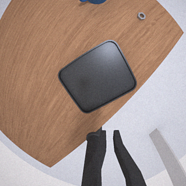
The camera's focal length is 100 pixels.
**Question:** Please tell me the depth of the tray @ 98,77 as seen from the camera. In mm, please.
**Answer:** 385

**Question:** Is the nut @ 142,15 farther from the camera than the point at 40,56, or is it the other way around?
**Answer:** point at 40,56

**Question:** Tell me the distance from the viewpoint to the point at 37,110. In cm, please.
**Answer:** 47.5

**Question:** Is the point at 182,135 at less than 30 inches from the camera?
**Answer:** No

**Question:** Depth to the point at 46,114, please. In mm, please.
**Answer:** 478

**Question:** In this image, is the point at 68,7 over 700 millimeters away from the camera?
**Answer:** No

